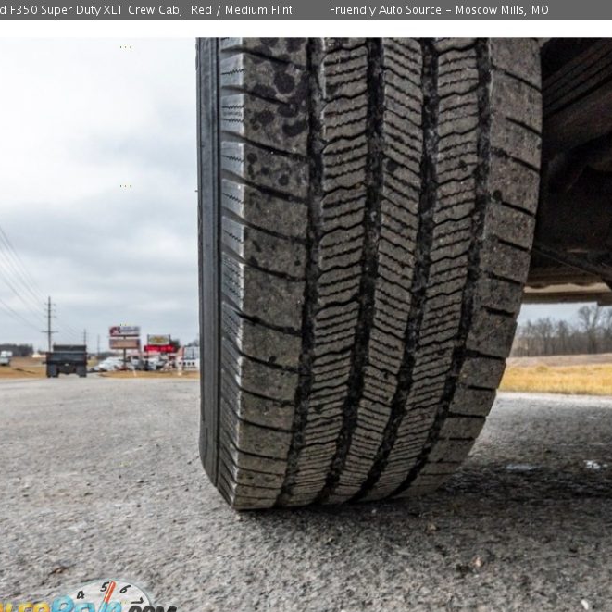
distance camera to the tire at (357, 257):
56.3cm
the tire at (357, 257) physical width:
25.0cm
